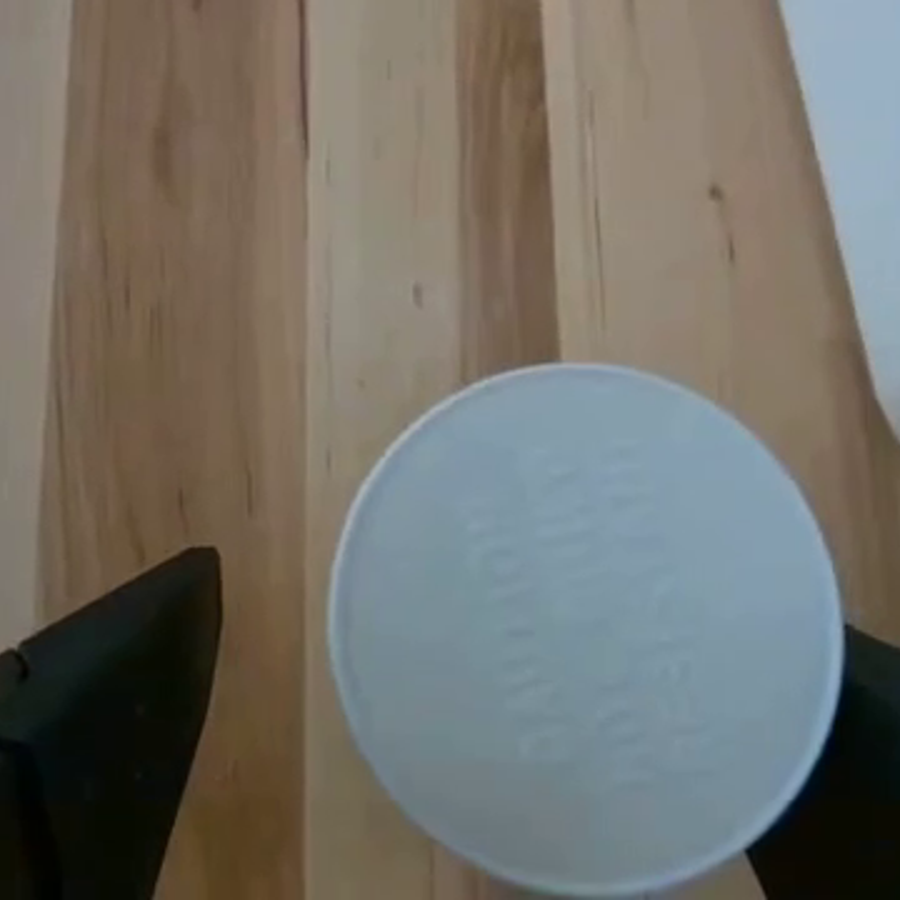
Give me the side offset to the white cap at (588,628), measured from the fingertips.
Right: 0.9 centimetres
